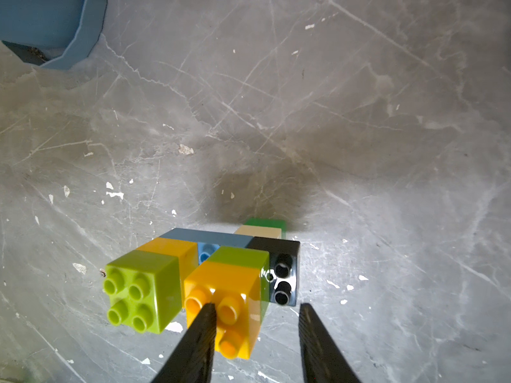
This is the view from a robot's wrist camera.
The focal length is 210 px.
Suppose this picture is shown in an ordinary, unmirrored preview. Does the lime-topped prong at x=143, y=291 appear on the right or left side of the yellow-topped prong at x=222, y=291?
left
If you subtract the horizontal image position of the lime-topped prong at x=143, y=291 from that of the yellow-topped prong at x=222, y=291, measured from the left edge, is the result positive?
yes
